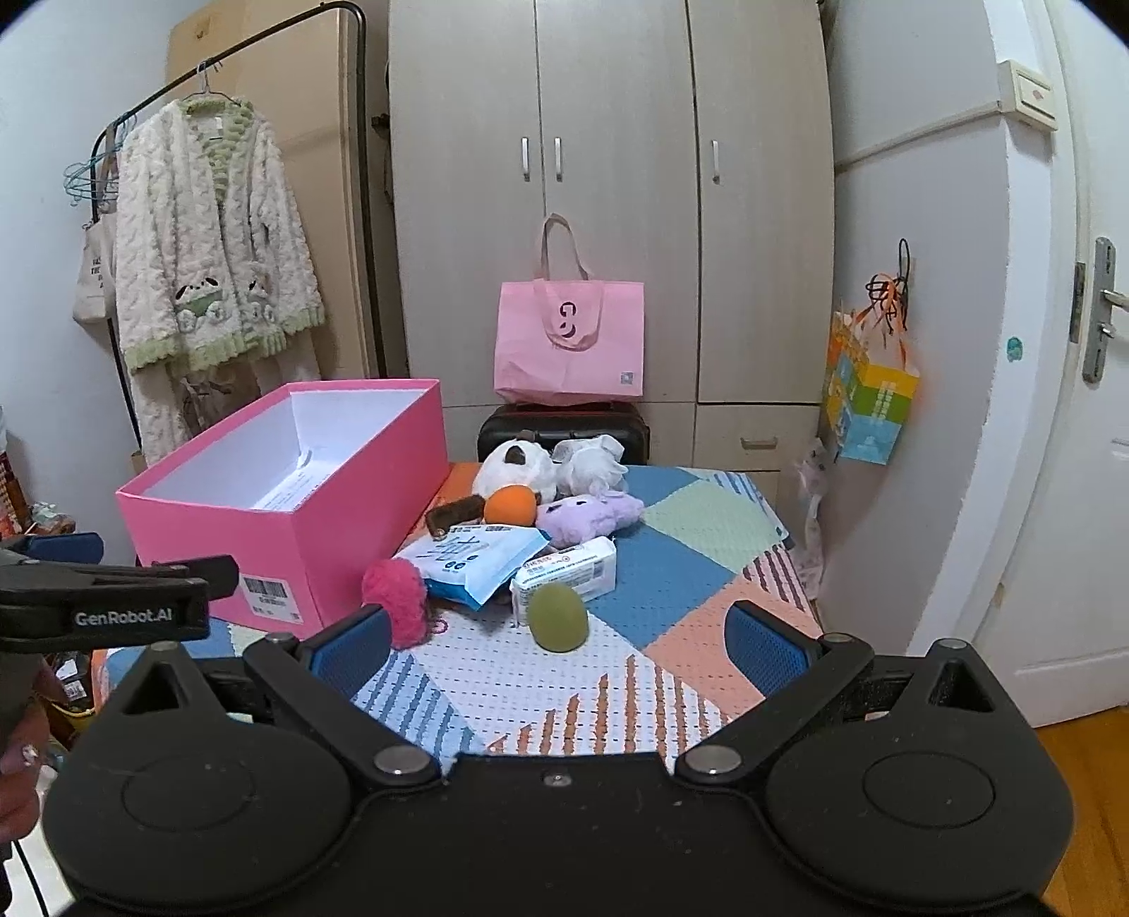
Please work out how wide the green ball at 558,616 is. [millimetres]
39 millimetres.

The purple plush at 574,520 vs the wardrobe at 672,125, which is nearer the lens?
The purple plush.

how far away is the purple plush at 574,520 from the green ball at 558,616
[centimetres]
9.4 centimetres.

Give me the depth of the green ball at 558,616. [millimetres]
332 millimetres.

